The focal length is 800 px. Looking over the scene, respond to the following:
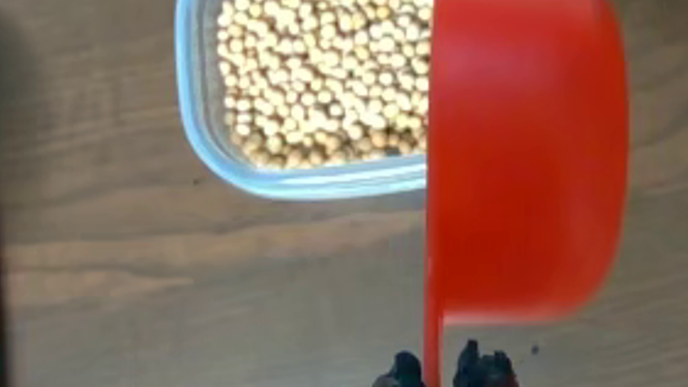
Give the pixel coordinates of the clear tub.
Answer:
(206, 1)

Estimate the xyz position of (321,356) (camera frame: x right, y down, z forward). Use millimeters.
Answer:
(-9, 74, 372)

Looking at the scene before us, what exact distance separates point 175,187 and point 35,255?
0.08m

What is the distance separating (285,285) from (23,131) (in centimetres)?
16.2

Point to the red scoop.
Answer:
(530,128)

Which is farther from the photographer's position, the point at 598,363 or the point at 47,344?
the point at 47,344

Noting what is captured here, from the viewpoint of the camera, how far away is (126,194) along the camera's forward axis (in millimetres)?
406

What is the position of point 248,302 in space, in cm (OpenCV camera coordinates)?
(-4.4, 5.1, 38.4)

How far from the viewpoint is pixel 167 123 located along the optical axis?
406 mm

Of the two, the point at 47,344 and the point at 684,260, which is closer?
the point at 684,260

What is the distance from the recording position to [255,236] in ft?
1.27

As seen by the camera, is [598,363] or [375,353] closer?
[598,363]

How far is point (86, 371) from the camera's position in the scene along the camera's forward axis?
39.9cm

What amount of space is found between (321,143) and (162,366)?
141mm

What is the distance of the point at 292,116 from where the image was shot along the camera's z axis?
33.4 centimetres

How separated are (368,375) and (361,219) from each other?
0.234 feet

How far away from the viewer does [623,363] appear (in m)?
0.34

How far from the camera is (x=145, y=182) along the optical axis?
404 mm

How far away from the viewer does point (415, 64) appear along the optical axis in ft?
1.06
